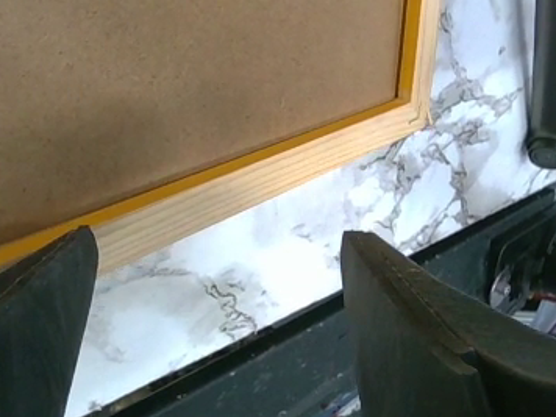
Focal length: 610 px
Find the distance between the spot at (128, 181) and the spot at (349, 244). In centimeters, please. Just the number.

6.9

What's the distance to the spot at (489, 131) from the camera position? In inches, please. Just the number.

14.1

